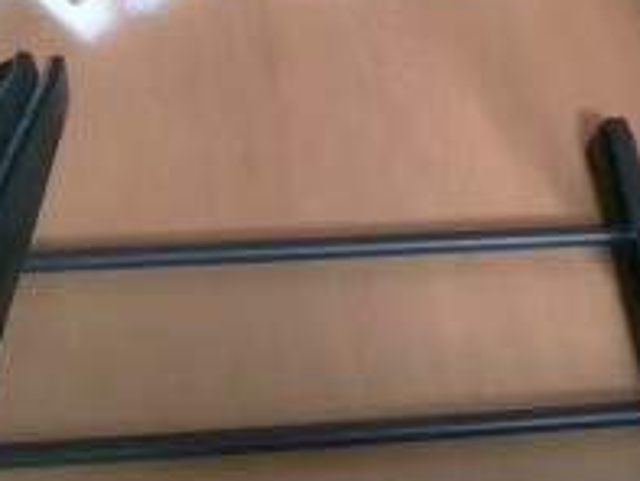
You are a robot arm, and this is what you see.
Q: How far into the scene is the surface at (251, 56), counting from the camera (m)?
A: about 1.171 m
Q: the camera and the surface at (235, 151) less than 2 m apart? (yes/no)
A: yes
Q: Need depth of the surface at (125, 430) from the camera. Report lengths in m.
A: about 0.936 m
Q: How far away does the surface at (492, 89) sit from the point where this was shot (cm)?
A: about 115.7 cm
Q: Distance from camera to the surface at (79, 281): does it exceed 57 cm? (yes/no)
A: yes
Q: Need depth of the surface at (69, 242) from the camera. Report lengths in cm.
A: about 103.9 cm
